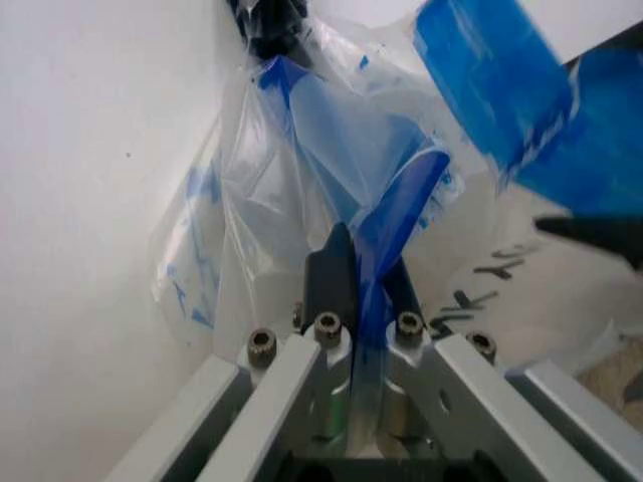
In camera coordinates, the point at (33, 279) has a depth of 240 mm.
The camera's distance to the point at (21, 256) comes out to 232 mm.
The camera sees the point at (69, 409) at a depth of 284 mm.
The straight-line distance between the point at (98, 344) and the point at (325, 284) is 258 mm.
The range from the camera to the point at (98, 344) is 275 mm.
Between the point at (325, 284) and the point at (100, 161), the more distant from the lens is the point at (100, 161).
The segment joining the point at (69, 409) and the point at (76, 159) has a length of 171 mm.
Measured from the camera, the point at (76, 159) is 225 mm away.
